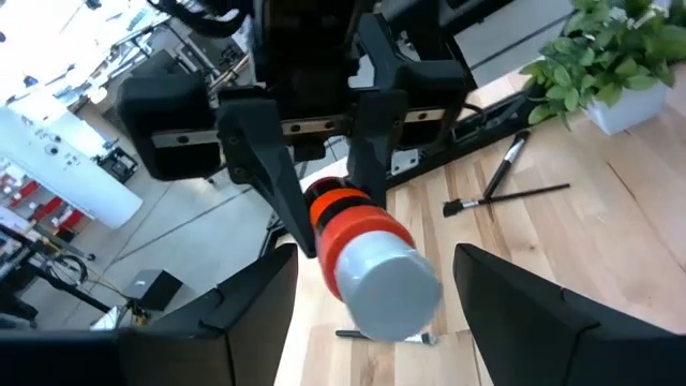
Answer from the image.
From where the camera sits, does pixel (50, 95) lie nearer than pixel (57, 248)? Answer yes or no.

No

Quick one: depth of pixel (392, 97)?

0.6 feet

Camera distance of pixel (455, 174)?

1.7 feet

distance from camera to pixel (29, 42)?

14.9 feet

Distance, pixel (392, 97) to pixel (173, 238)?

14.1 feet

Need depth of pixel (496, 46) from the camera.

8.6 feet

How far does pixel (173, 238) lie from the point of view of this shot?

12.9 feet

